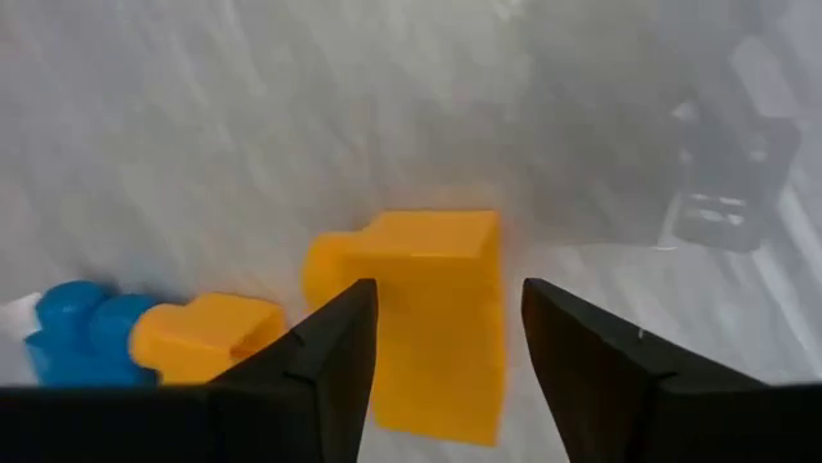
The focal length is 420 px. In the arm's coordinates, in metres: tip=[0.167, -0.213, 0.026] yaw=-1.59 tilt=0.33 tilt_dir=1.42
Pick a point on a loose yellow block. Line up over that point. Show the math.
Loose yellow block: pixel (437, 323)
Where the gripper would land: (451, 298)
Error right in the image ≈ -0.004 m
Error up in the image ≈ -0.008 m
Image right, in the arm's axes = (cos(yaw), sin(yaw)) = (cos(-1.59), sin(-1.59)) = (-0.019, -1.000)
Image up, in the arm's axes = (-sin(yaw), cos(yaw)) = (1.000, -0.019)
Move = error right × image right + error up × image up = -0.004 × (-0.019, -1.000) + (-0.008) × (1.000, -0.019) = (-0.008, 0.004) m
Goal = tip + move = (0.167, -0.213) + (-0.008, 0.004) = (0.159, -0.209) m
Length of the move = √((-0.008)² + 0.004²) = 0.009 m
Lined up to begin with (within 0.02 m)? 0.009 < 0.02, so yes
